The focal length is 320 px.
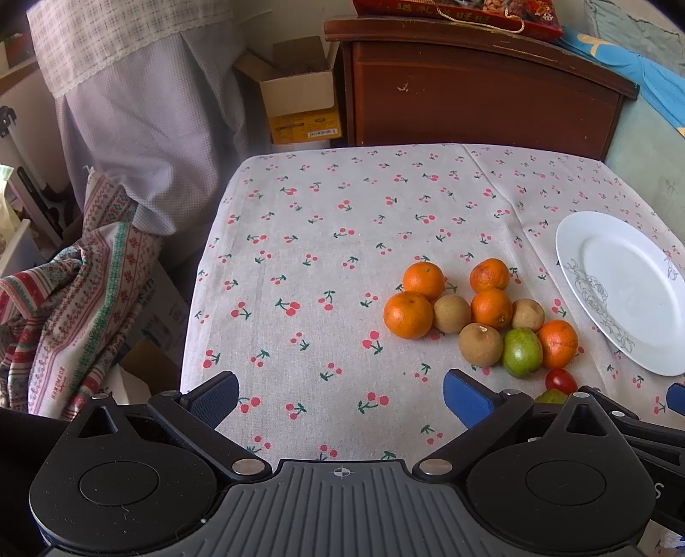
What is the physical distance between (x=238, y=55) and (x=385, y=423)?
0.593 metres

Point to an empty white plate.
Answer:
[621, 296]

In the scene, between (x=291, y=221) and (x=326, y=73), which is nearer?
(x=291, y=221)

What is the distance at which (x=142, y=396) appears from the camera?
1.148 ft

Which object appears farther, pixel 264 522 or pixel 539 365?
pixel 539 365

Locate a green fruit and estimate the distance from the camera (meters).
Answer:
[522,352], 0.171 meters

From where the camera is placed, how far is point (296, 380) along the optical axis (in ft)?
0.636

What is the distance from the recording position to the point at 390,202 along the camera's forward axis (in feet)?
0.983

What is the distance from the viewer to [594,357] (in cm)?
18.4

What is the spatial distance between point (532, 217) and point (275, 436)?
0.994 ft

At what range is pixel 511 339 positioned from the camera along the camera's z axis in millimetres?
180

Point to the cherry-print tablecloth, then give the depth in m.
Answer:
(308,240), 0.270 m

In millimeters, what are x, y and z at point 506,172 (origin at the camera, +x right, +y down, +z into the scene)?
(197, -150, 331)

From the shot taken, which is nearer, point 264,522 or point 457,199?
point 264,522

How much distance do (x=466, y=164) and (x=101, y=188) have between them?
1.652 ft

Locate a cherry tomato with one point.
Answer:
[561, 380]

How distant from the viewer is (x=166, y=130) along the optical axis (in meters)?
0.386

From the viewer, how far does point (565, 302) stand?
0.219m

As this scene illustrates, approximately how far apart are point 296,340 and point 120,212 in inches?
15.50

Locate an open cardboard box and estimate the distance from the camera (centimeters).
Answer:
(300, 99), 45.6 centimeters

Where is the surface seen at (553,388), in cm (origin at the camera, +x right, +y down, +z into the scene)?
(13.0, 5.7, 16.2)

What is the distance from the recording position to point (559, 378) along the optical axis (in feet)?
0.544
